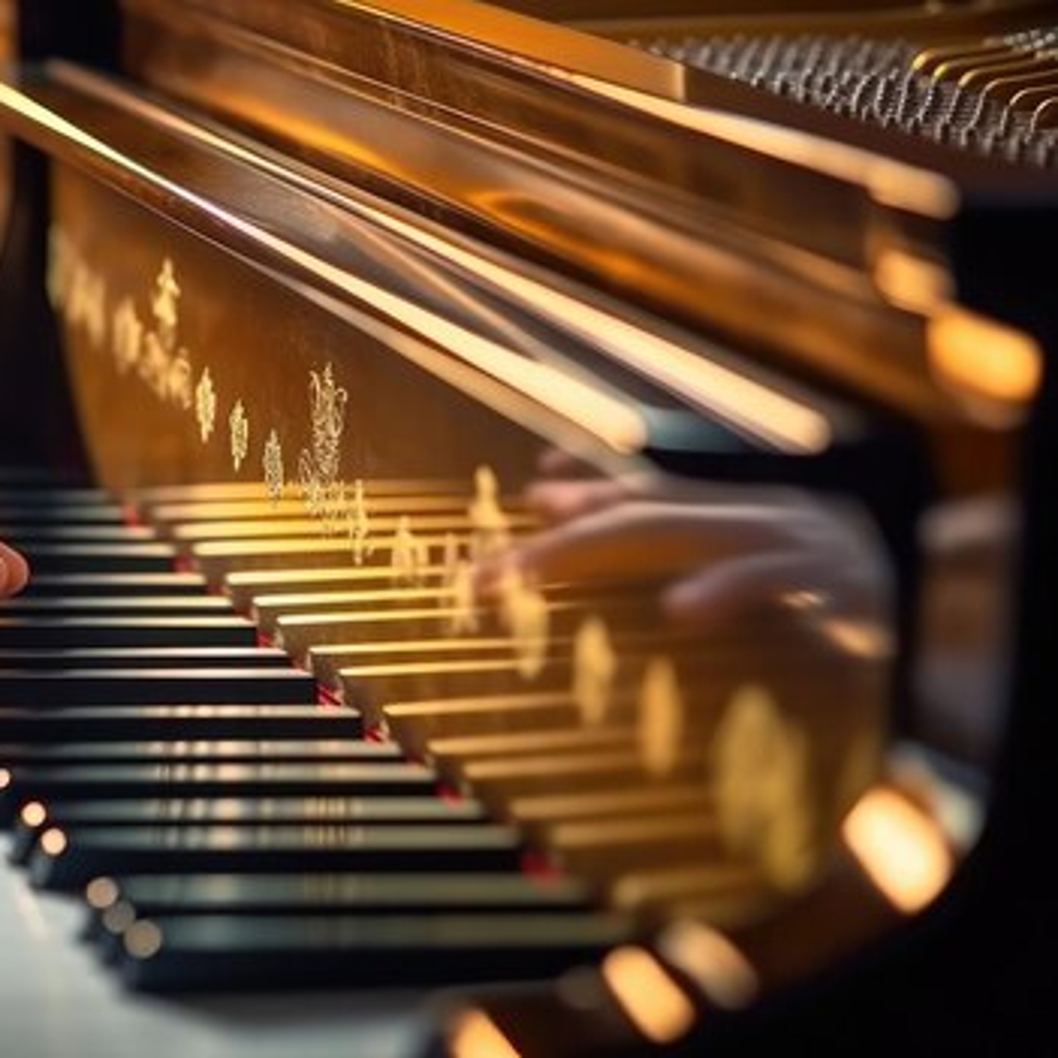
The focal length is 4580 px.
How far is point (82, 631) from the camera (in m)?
1.016
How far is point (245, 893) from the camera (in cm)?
82.6
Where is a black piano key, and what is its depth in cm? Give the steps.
Position in the image: (360, 950)
Endpoints: (119, 957), (631, 932)
Size in the image = √((631 - 119)² + (957 - 932)²) = 513 px
Physical size ≈ 9.0 cm
Depth = focal length · physical size / size in the image = 4580 · 9.0 / 513 = 80.4 cm
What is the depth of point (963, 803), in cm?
71.7
